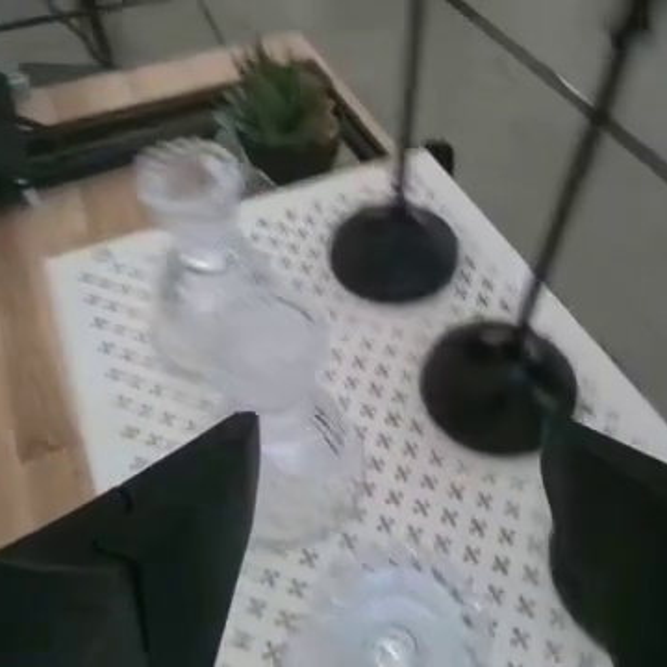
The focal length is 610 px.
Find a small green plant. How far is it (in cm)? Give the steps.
Pixel: (276, 113)
Edge pixels: (271, 144), (298, 63)
Size in the image = sqrt((298 - 271)^2 + (144 - 63)^2) = 85 px
True size ≈ 6.9 cm
Distance = focal length * true size / size in the image = 610 * 6.9 / 85 = 49.5 cm
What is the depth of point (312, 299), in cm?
29.8
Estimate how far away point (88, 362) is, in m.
0.28
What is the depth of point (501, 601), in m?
0.21
